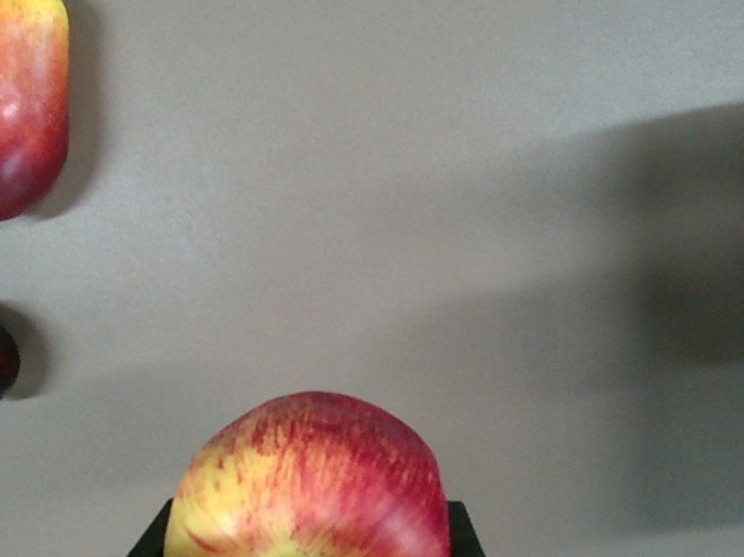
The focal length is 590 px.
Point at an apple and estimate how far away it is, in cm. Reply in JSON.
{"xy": [307, 550], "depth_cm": 11.5}
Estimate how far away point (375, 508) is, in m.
0.12
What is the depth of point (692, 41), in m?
0.31
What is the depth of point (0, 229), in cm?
33.7
